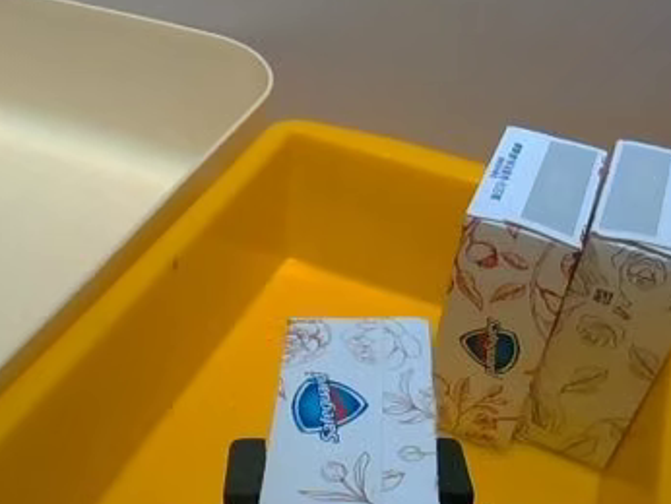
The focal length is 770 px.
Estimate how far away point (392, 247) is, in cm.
33.4
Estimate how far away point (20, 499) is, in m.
0.213
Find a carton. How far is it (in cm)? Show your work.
Pixel: (350, 481)
Endpoints: (266, 472), (437, 472)
Apparent size = 437 - 266 = 171 px
True size ~ 3.4 cm
Distance = focal length * true size / apparent size = 770 * 3.4 / 171 = 15.3 cm
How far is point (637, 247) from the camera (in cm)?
21.8
